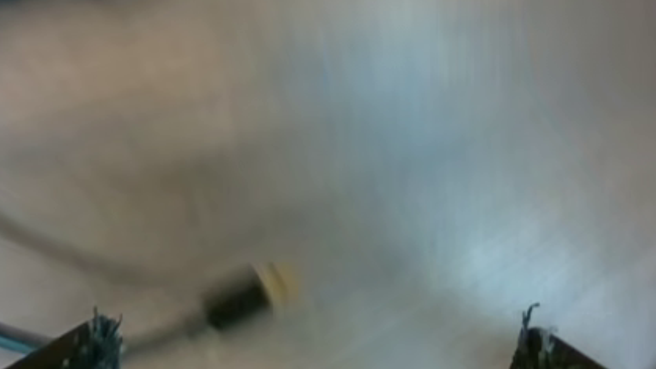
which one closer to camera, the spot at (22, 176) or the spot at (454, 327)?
The spot at (22, 176), I think.
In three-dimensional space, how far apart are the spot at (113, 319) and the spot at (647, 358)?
It's about 16.4 inches.
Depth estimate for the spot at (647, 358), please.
It's about 16.5 inches away.
